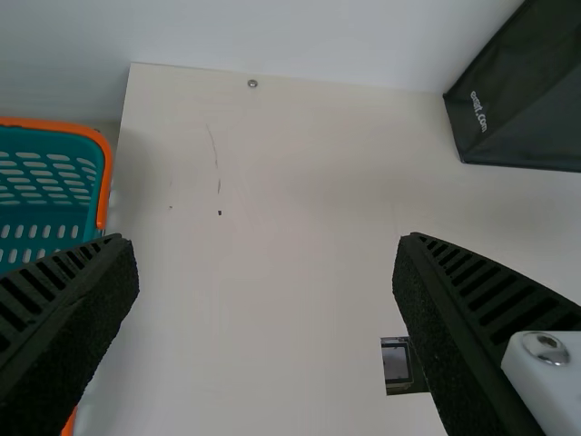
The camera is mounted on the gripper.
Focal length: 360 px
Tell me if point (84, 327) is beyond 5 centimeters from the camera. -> yep
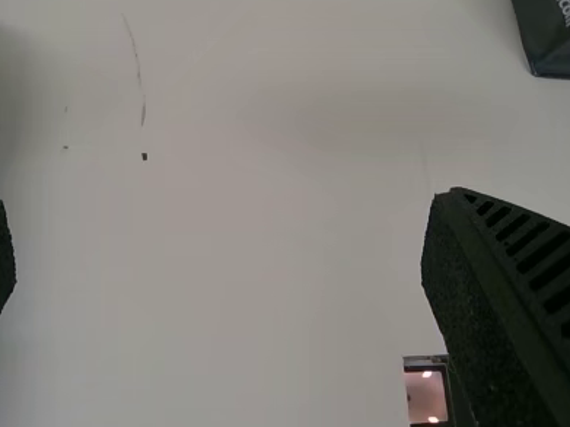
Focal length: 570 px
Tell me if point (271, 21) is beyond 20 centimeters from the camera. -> yep
